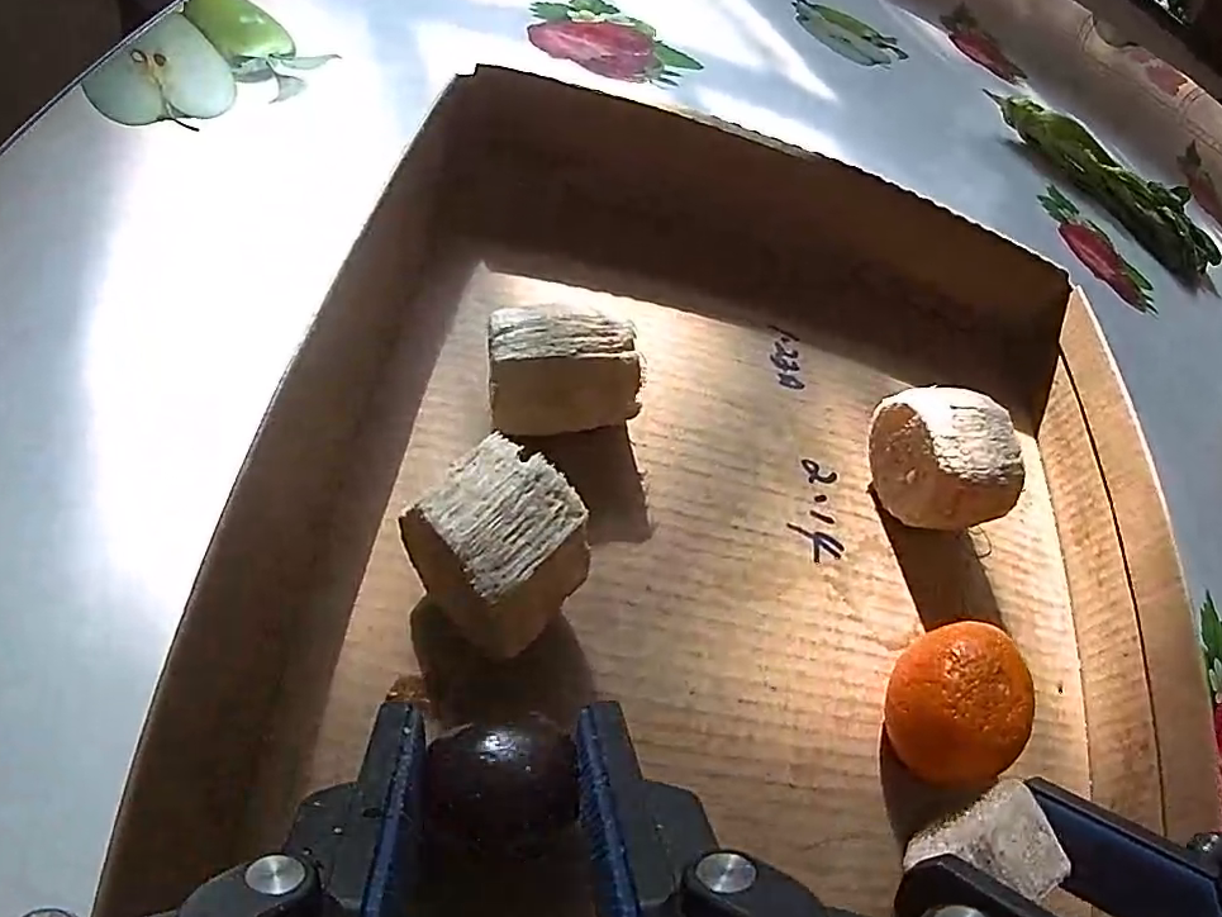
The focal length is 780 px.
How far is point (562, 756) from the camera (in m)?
0.118
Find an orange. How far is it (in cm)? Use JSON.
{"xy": [959, 693], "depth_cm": 12.4}
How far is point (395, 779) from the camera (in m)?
0.099
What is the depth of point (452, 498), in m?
0.126
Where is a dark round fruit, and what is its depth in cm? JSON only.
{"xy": [494, 784], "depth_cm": 11.4}
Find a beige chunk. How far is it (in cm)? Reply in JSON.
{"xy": [494, 543], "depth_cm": 12.2}
